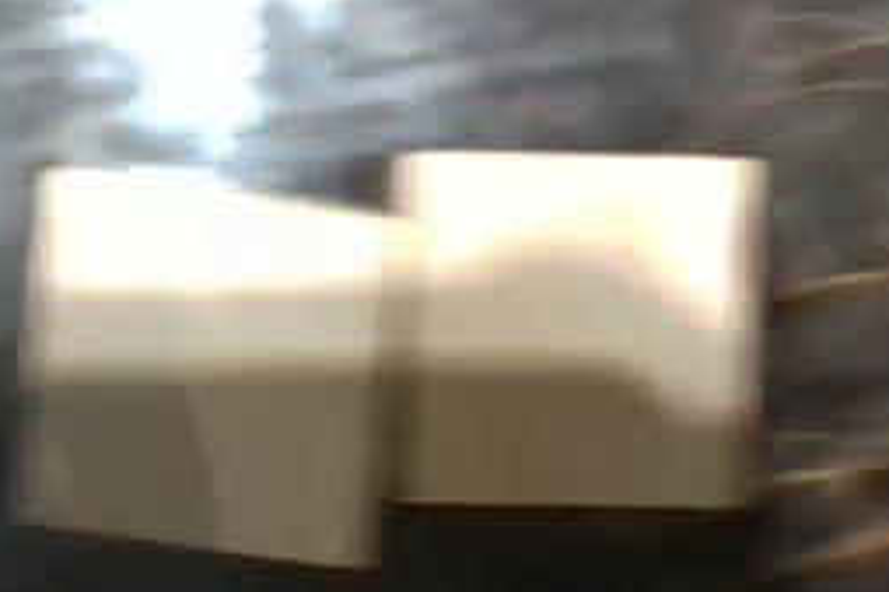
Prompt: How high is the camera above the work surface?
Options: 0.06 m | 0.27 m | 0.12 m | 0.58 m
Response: 0.27 m

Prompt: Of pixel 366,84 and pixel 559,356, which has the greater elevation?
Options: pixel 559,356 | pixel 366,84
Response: pixel 559,356

